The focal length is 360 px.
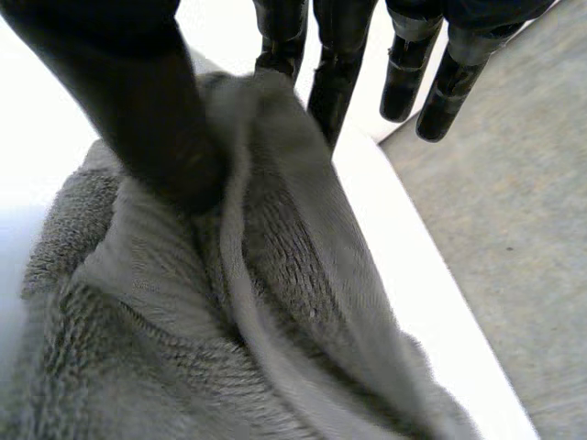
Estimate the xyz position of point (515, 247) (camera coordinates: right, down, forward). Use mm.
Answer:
(356, 49, 566)

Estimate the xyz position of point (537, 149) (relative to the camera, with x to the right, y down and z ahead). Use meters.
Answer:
(0.412, -0.112, 0.596)

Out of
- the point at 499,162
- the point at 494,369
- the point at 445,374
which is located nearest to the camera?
the point at 445,374

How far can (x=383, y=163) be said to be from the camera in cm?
74.1

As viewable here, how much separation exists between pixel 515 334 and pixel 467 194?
248 mm

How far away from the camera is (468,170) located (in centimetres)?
66.9

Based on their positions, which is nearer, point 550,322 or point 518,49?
point 550,322

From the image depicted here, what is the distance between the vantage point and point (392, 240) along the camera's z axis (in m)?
0.482

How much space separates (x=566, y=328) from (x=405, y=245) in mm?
240

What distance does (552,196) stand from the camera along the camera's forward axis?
55.6cm

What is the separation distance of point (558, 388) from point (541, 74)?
51.6cm

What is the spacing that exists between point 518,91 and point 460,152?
145mm

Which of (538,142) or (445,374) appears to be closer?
(445,374)

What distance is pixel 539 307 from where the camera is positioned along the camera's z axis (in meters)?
0.516

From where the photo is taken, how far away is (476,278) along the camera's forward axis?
59.1cm

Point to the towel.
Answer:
(276, 266)

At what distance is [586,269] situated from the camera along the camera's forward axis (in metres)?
0.495

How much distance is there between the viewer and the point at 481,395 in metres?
0.401
